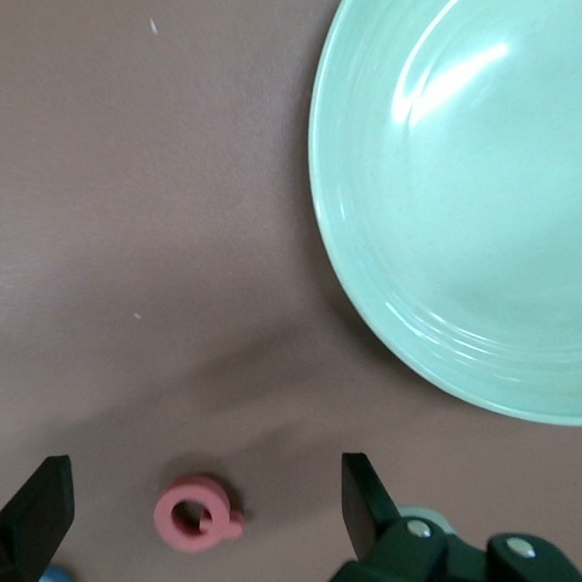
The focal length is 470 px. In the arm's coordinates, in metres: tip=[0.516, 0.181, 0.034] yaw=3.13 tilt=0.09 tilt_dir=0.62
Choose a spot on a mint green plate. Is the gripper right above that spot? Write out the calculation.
Mint green plate: at (468, 115)
Going straight down, the gripper lands at: (217, 418)
Offset right in the picture ~ 0.096 m
Offset up in the picture ~ 0.120 m
Picture right, in the arm's axes = (cos(yaw), sin(yaw)) = (cos(3.13), sin(3.13)) = (-1.000, 0.012)
Picture up, in the arm's axes = (-sin(yaw), cos(yaw)) = (-0.012, -1.000)
Move = offset right * picture right + offset up * picture up = 0.096 * (-1.000, 0.012) + 0.120 * (-0.012, -1.000) = (-0.097, -0.119) m
Goal = tip + move = (0.516, 0.181) + (-0.097, -0.119) = (0.419, 0.062) m
Length of the move = sqrt((-0.097)**2 + (-0.119)**2) = 0.154 m
Lined up (within 0.02 m)? 0.154 >= 0.02, so no
